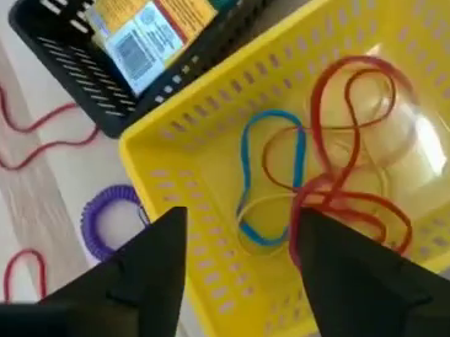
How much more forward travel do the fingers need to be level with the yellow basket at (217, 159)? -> Approx. 11.7 centimeters.
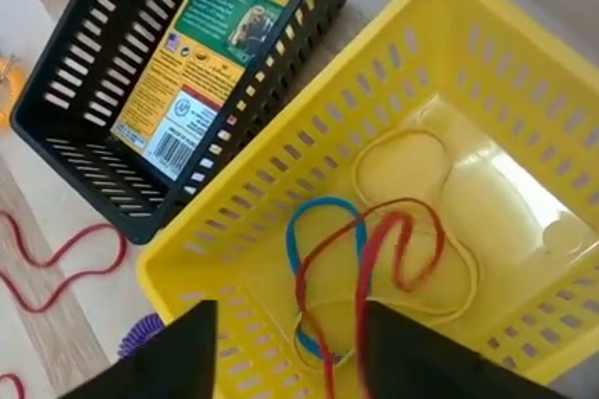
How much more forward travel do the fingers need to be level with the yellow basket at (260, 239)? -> Approx. 10.1 centimeters.
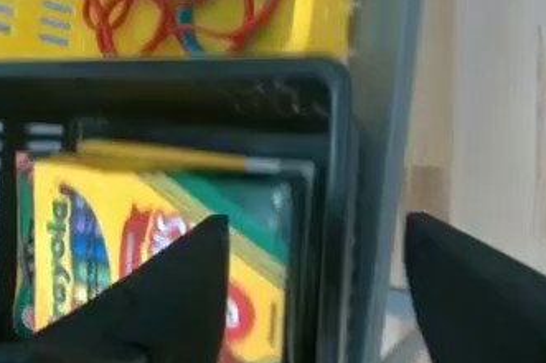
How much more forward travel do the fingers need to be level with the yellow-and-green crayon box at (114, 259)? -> Approx. 4.9 centimeters.
